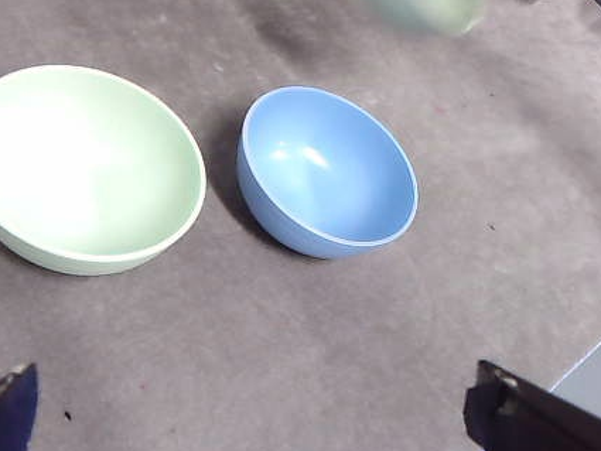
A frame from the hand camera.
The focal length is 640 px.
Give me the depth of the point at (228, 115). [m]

Looks like 0.512m.

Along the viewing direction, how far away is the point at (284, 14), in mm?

Roughly 620mm.

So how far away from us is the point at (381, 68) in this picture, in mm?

I'd estimate 639mm.

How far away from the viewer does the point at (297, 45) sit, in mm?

About 601mm.

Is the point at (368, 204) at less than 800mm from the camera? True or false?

true

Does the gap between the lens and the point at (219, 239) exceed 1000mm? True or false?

false

